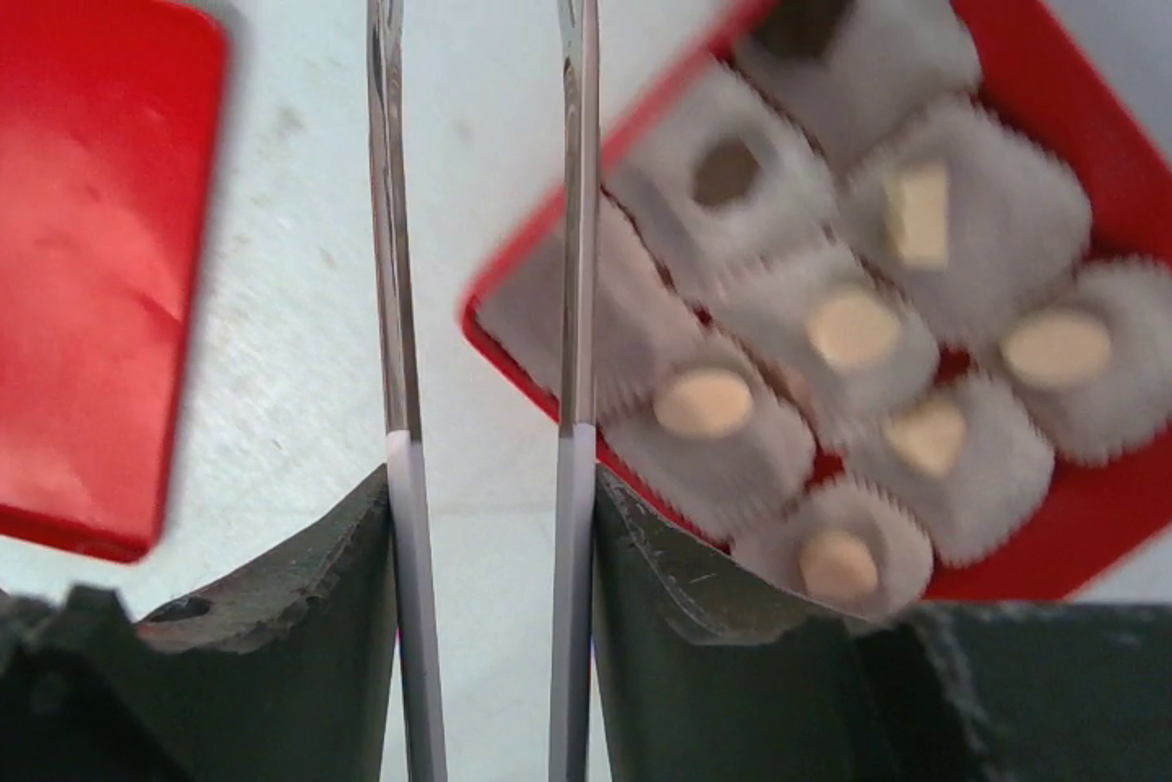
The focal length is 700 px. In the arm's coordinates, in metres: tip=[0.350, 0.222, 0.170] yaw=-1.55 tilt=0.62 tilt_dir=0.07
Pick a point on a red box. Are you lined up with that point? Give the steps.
Red box: at (1109, 509)
Spot straight below the gripper: (507, 341)
Error right in the image ≈ 0.243 m
Error up in the image ≈ -0.066 m
Image right, in the arm's axes = (cos(yaw), sin(yaw)) = (cos(-1.55), sin(-1.55)) = (0.021, -1.000)
Image up, in the arm's axes = (-sin(yaw), cos(yaw)) = (1.000, 0.021)
Move = error right × image right + error up × image up = 0.243 × (0.021, -1.000) + (-0.066) × (1.000, 0.021) = (-0.061, -0.244) m
New position = tip + move = (0.350, 0.222) + (-0.061, -0.244) = (0.289, -0.022) m
Length of the move = √((-0.061)² + (-0.244)²) = 0.252 m
Lined up (within 0.02 m)? 0.252 ≥ 0.02, so no
